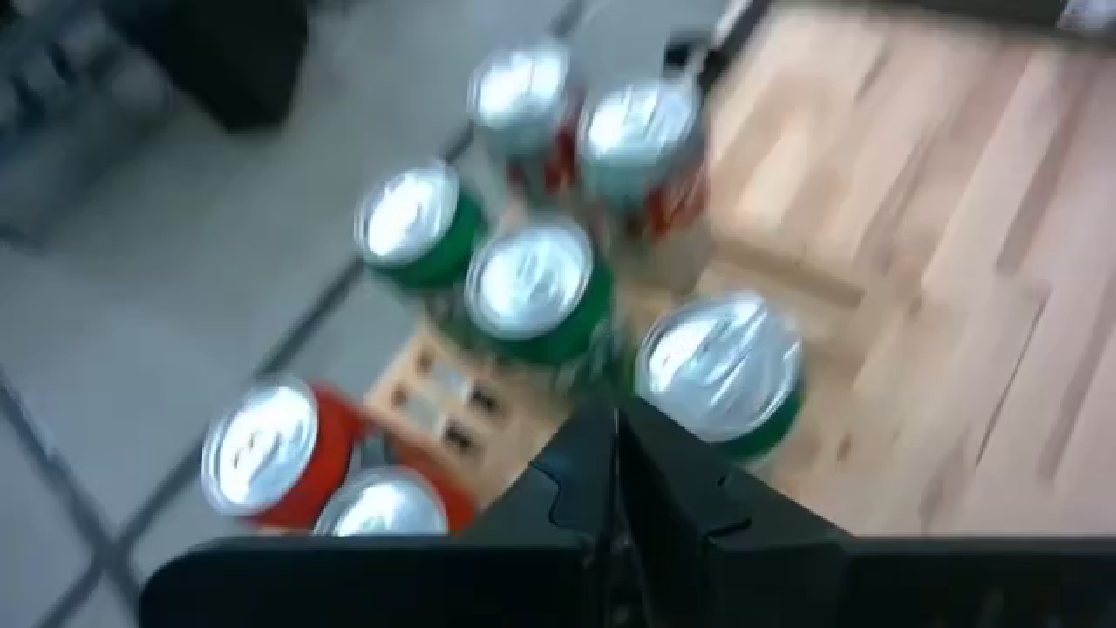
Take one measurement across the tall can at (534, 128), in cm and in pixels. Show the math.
Actual span ~ 8.2 cm
Edges: (514, 49), (553, 201)
Span in the image = sqrt((553 - 514)**2 + (201 - 49)**2) = 157 px
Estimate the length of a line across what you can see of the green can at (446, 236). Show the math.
Actual span ~ 5.6 cm
Edges: (401, 290), (477, 201)
Span in the image = sqrt((477 - 401)**2 + (290 - 201)**2) = 117 px
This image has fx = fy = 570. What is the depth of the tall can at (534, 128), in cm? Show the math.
Distance from the camera = focal length * actual span / span in the image = 570 * 8.2 / 157 = 29.8 cm
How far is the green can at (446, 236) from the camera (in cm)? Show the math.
Distance from the camera = focal length * actual span / span in the image = 570 * 5.6 / 117 = 27.3 cm
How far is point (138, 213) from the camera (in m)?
2.163
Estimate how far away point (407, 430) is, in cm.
35.5
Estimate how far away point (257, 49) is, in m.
2.053
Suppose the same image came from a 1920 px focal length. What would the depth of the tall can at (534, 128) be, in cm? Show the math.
Distance from the camera = focal length * actual span / span in the image = 1920 * 8.2 / 157 = 100.3 cm
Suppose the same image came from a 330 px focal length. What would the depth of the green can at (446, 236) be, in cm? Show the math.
Distance from the camera = focal length * actual span / span in the image = 330 * 5.6 / 117 = 15.8 cm
